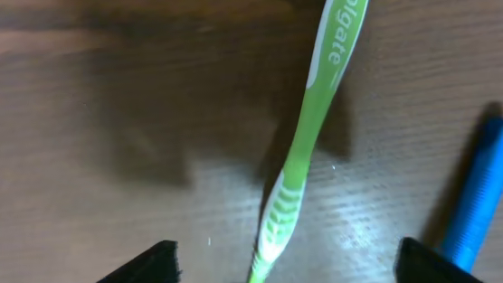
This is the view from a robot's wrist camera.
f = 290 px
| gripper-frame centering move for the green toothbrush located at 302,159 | right 0.4 in, then up 0.8 in |
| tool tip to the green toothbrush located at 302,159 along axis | 1.1 in |
